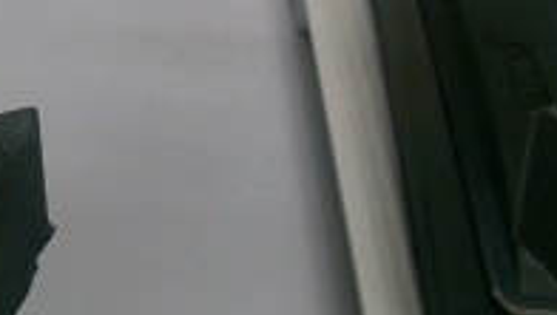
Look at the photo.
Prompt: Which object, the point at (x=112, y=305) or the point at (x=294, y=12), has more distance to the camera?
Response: the point at (x=294, y=12)

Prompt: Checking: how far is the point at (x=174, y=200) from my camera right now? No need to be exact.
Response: approx. 6 inches

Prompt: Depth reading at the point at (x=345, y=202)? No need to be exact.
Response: approx. 6 inches

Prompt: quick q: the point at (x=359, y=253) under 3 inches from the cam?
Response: nope

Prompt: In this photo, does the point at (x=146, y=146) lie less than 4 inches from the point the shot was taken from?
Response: nope

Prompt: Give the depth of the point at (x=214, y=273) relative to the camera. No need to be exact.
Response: approx. 6 inches

